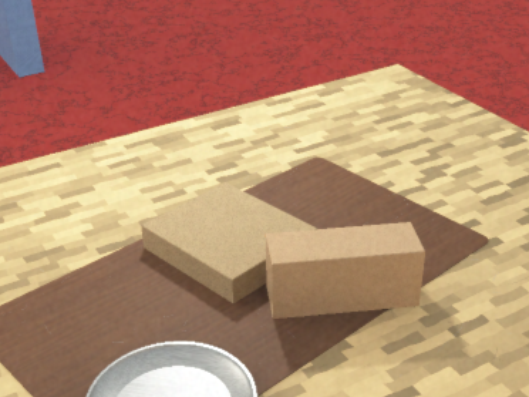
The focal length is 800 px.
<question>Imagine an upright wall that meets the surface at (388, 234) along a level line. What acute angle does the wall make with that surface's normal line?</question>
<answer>0 degrees</answer>
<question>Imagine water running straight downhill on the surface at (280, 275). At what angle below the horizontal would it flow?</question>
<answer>90 degrees</answer>
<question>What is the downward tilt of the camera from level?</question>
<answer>31 degrees</answer>
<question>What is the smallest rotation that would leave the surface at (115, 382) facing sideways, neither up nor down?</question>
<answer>66 degrees</answer>
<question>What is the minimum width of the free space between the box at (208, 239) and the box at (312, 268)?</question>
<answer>4 mm</answer>
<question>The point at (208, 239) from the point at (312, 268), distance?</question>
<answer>133 mm</answer>
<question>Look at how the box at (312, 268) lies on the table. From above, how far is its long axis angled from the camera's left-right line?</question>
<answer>7 degrees</answer>
